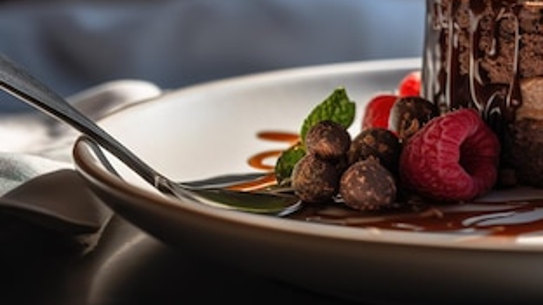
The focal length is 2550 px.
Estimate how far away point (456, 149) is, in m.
0.629
